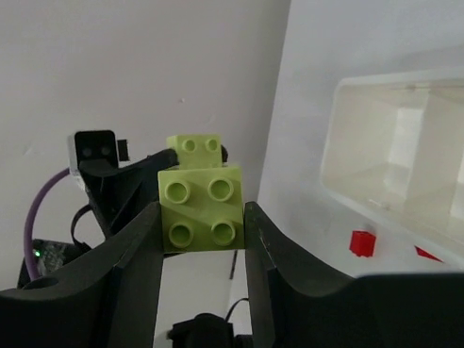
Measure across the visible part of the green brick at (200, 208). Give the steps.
True size ≈ 3.1 cm
Edge pixels: (199, 168), (203, 250)
Size in the image = √((203 - 199)² + (250 - 168)²) = 82 px
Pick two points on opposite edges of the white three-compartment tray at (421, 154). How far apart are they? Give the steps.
True size ≈ 9.9 cm
Edge pixels: (419, 72), (419, 243)
Size in the image = 243 - 72 = 171 px
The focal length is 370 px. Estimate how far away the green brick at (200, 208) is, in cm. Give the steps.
Distance = focal length × true size / size in the image = 370 × 3.1 / 82 = 14.0 cm
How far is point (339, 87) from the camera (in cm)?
31.3
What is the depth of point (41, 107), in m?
0.68
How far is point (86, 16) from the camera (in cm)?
66.4
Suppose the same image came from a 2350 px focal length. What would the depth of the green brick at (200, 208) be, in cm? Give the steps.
Distance = focal length × true size / size in the image = 2350 × 3.1 / 82 = 88.8 cm
